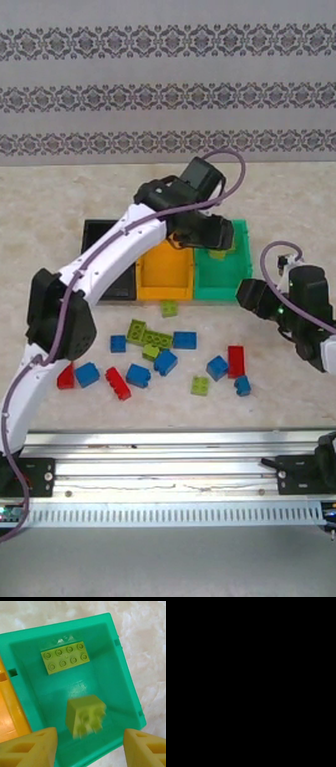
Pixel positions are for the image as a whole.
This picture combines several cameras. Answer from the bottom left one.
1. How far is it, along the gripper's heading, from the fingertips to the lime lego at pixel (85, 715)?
Approx. 2.1 cm
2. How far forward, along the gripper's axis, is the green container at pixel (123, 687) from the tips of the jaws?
Approx. 7.9 cm
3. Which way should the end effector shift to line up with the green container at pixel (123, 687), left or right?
Right
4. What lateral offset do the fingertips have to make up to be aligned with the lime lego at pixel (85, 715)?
Left by 0.4 cm
